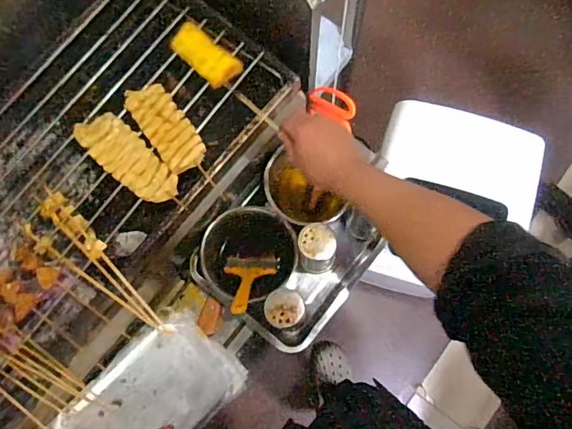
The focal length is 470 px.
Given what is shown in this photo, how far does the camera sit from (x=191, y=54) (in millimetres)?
730

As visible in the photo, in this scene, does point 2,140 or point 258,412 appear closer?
point 2,140

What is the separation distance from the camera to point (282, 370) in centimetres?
150.9

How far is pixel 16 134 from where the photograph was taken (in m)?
0.806

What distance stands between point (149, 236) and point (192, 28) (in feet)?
1.060

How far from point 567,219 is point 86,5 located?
1696 millimetres

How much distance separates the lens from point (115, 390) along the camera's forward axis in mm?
820

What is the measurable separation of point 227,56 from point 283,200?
0.270 m

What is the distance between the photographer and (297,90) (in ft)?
2.517

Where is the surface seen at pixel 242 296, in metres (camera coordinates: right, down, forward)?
(-0.069, 0.133, 0.745)

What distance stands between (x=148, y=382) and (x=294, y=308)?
12.58 inches

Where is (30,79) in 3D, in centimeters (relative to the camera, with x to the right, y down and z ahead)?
(-40.5, -21.2, 79.2)

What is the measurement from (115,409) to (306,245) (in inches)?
17.70

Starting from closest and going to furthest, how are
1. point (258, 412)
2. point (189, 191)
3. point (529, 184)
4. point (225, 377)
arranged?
point (189, 191) < point (225, 377) < point (529, 184) < point (258, 412)

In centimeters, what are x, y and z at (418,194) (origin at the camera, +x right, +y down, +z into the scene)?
(15.6, -2.2, 54.0)

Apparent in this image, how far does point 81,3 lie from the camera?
79.3cm

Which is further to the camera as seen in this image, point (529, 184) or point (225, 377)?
point (529, 184)

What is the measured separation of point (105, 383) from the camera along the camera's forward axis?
32.20 inches

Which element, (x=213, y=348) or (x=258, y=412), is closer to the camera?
(x=213, y=348)

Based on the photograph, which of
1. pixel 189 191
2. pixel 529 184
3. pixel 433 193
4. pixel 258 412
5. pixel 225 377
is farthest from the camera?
pixel 258 412

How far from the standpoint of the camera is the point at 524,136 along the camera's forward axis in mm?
1021

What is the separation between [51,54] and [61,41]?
0.086 feet

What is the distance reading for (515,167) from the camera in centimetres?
100.8
